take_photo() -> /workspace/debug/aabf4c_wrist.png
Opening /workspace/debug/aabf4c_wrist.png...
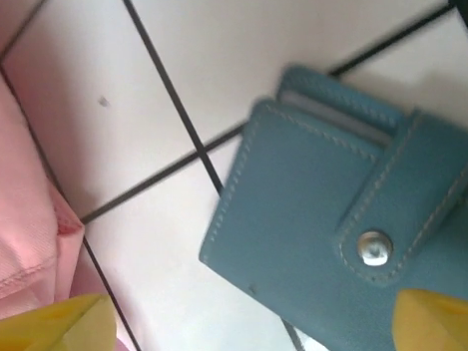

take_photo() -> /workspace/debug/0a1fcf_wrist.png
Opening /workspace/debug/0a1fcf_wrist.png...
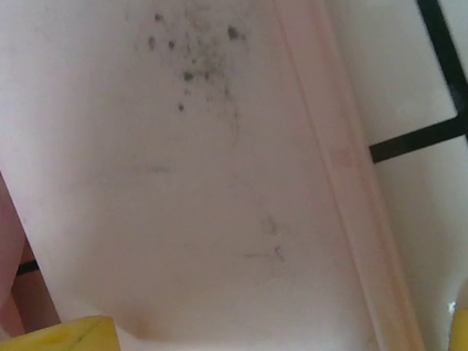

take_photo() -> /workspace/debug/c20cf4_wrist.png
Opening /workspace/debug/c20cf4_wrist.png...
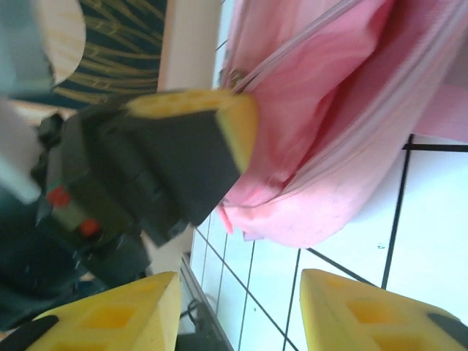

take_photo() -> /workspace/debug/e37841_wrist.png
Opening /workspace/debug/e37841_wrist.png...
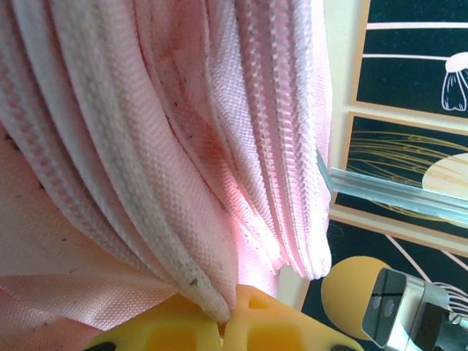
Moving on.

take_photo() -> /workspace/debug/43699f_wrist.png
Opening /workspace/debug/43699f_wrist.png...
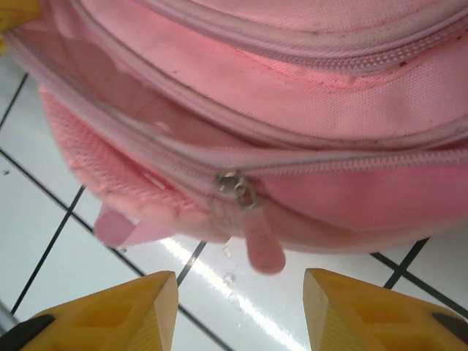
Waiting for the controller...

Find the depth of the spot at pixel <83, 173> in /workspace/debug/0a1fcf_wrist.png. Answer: Looks like 102 millimeters.
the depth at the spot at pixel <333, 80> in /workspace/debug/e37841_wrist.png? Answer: Roughly 633 millimeters.
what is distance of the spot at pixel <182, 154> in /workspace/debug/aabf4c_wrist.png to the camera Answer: It's roughly 163 millimeters from the lens.
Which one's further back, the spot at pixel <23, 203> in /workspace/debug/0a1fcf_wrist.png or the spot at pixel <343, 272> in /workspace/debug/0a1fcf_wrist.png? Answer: The spot at pixel <23, 203> in /workspace/debug/0a1fcf_wrist.png is deeper.
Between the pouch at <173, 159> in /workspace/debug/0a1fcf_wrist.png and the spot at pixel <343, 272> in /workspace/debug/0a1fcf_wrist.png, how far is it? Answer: Looks like 41 millimeters.
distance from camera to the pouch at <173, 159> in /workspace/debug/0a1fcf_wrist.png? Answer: The depth is 91 millimeters.
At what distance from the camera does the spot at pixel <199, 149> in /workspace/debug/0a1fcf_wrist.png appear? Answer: Somewhere near 88 millimeters.
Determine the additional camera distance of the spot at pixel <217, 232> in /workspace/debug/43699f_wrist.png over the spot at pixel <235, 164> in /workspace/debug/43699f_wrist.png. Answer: That's about 21 millimeters.
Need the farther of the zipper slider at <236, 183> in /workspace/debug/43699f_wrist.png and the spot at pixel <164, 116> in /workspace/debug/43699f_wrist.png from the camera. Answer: The spot at pixel <164, 116> in /workspace/debug/43699f_wrist.png is further away.
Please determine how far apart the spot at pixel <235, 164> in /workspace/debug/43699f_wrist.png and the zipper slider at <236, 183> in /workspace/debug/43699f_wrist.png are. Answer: approx 6 millimeters
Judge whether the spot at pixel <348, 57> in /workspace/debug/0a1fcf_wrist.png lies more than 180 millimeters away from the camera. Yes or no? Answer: No.
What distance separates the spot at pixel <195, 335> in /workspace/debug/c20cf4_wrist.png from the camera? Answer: The camera is 466 millimeters from the spot at pixel <195, 335> in /workspace/debug/c20cf4_wrist.png.
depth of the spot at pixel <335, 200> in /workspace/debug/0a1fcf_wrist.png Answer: I'd estimate 80 millimeters.
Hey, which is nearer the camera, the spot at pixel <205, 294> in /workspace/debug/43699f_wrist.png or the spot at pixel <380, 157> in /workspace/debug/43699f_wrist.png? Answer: Pretty sure it's the spot at pixel <380, 157> in /workspace/debug/43699f_wrist.png.
